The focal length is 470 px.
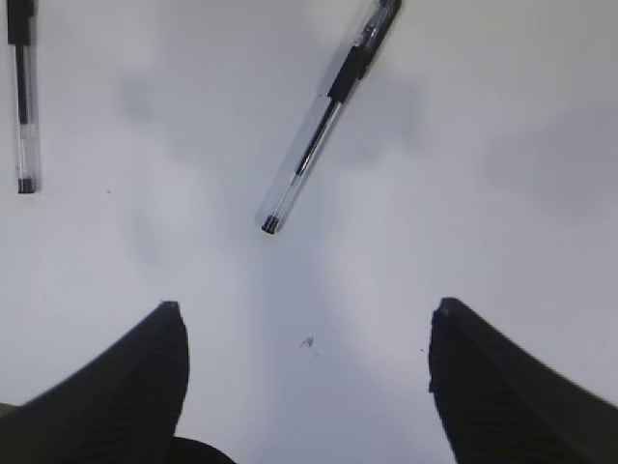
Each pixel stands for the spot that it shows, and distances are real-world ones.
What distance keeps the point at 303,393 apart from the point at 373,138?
0.155 metres

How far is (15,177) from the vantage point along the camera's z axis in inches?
11.08

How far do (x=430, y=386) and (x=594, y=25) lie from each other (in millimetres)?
217

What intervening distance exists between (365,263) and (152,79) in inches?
6.32

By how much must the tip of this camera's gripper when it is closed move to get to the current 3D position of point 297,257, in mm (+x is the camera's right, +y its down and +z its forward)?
(-6, 0, 153)

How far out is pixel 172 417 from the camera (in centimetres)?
10.7

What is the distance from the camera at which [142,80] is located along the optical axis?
27.1 centimetres

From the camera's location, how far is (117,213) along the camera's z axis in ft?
0.916

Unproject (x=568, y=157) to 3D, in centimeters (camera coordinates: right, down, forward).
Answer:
(14.0, -3.1, 26.0)

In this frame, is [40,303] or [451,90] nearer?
[451,90]

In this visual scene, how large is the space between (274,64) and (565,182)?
0.172m

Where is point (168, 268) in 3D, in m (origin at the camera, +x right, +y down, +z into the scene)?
(-0.084, 0.032, 0.280)

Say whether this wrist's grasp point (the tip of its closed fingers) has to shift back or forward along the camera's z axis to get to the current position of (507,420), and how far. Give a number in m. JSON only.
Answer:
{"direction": "back", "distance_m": 0.042}

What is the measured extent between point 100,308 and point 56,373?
0.051m

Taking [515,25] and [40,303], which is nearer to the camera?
[515,25]

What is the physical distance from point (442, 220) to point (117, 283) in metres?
0.194

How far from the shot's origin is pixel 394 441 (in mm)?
281

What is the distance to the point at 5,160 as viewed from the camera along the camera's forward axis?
0.281 meters

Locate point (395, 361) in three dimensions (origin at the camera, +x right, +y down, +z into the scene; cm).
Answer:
(4.9, 8.6, 27.7)

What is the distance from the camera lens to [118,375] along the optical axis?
83mm

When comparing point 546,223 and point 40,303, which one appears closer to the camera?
point 546,223

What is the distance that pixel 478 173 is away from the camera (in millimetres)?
263

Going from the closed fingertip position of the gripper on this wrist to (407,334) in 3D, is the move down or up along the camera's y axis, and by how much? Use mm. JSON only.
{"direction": "down", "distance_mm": 44}

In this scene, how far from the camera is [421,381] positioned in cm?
27.7

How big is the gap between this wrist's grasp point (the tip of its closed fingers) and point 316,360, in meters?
0.170
